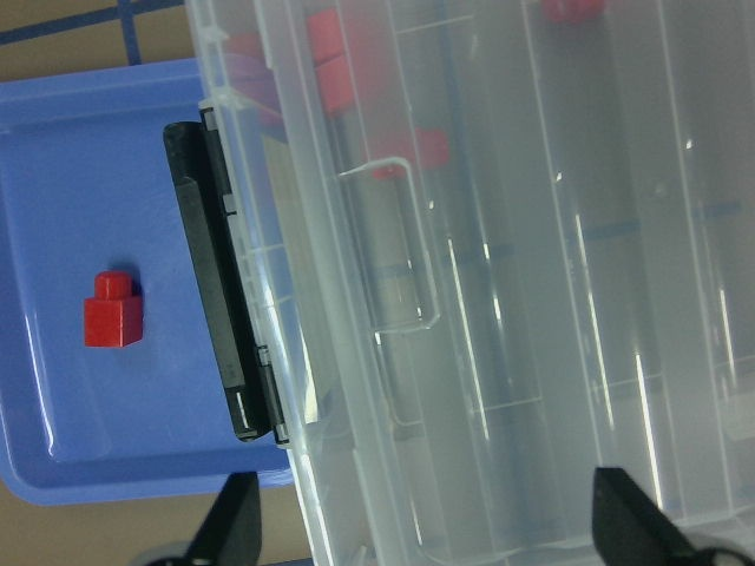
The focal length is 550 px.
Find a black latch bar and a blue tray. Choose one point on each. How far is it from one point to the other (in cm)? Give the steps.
Black latch bar: pixel (217, 308), depth ~ 29.6 cm
Blue tray: pixel (70, 176), depth ~ 43.6 cm
Gap in the image plane ~ 18.8 cm
Depth gap = 43.6 - 29.6 = 14.0 cm
Total distance = sqrt(gap in the image plane**2 + depth gap**2) = sqrt(18.8**2 + 14.0**2) = 23.4 cm
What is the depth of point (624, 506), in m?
0.125
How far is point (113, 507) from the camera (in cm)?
47.0
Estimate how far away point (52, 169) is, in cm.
43.6
